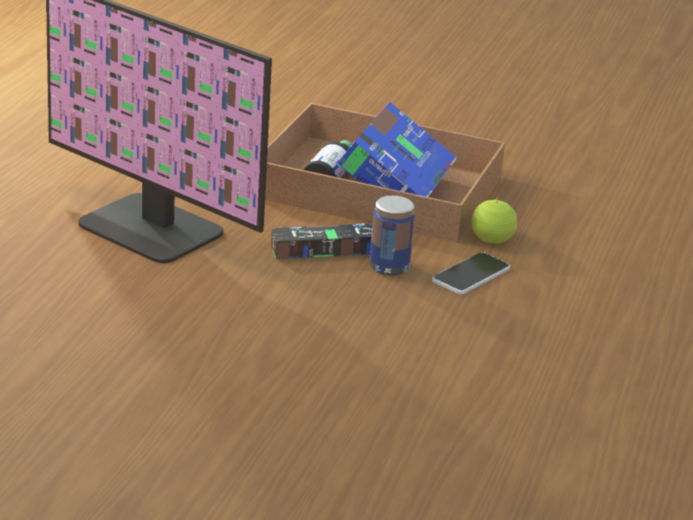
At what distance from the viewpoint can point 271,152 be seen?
3.215 m

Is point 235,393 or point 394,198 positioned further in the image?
point 394,198

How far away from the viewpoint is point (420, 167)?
315.3 centimetres

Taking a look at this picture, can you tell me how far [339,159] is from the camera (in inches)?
126.26

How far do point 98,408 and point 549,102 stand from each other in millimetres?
1500

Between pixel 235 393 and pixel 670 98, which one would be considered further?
pixel 670 98

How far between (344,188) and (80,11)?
0.564m

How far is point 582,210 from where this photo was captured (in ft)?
10.551

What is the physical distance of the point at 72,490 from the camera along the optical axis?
2.345 m

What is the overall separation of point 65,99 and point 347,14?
1.168 m

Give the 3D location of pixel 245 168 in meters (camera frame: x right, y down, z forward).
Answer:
(-0.167, -0.151, 2.828)

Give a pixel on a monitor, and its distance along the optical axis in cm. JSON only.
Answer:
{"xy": [159, 122], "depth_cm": 291.7}

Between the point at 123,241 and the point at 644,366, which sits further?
the point at 123,241

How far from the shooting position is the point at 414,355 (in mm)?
2716

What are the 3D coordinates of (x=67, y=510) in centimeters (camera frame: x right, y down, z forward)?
(-37.7, 33.8, 230.5)

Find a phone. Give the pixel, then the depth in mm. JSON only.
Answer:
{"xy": [470, 273], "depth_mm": 2951}

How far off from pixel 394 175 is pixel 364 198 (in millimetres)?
69

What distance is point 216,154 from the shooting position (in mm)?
2860

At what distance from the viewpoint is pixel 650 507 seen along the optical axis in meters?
2.400
